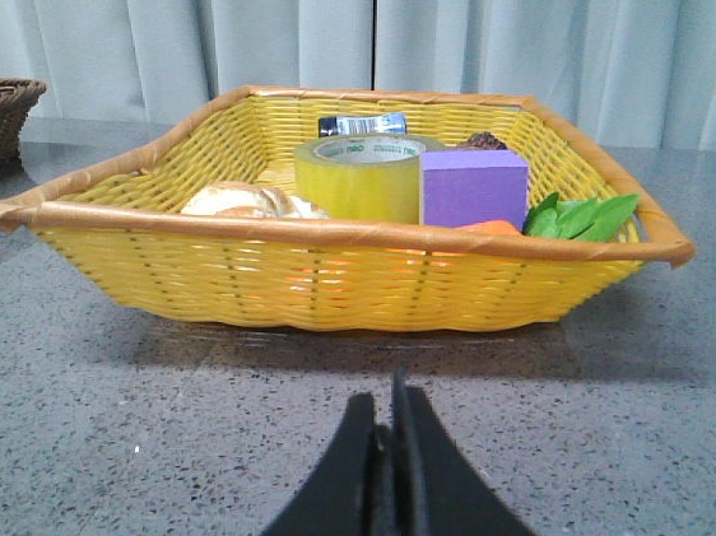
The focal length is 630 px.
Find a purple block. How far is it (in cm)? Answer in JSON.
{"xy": [472, 187], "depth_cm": 35.5}
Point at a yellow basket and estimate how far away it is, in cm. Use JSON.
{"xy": [342, 265], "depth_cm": 26.1}
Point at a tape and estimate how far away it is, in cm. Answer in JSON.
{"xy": [361, 175], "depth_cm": 40.5}
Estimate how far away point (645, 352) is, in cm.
31.5
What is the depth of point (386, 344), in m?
0.32
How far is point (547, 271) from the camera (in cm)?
26.4
